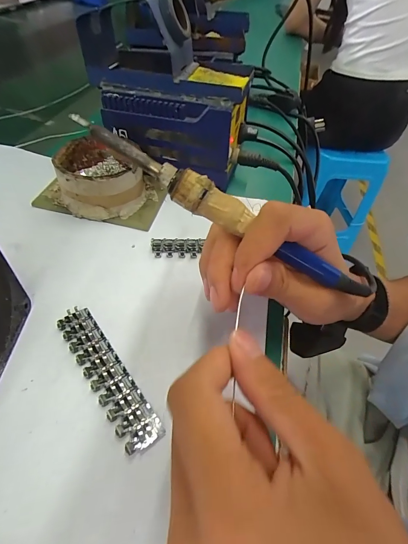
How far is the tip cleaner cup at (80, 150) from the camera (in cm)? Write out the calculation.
Edge pixels: (51, 159), (160, 209)
True size ≈ 12.2 cm
Size in pixels = √((160 - 51)² + (209 - 159)²) = 120 px
Focal length ≈ 300 px
Depth = focal length · true size / size in pixels = 300 · 12.2 / 120 = 30.5 cm
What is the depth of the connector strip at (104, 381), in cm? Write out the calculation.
Edge pixels: (73, 308), (150, 447)
True size ≈ 10.6 cm
Size in pixels = √((150 - 73)² + (447 - 308)²) = 159 px
Depth = focal length · true size / size in pixels = 300 · 10.6 / 159 = 20.0 cm
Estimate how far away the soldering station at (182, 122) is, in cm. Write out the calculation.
Edge pixels: (100, 111), (239, 131)
True size ≈ 15.8 cm
Size in pixels = √((239 - 100)² + (131 - 111)²) = 140 px
Depth = focal length · true size / size in pixels = 300 · 15.8 / 140 = 33.9 cm
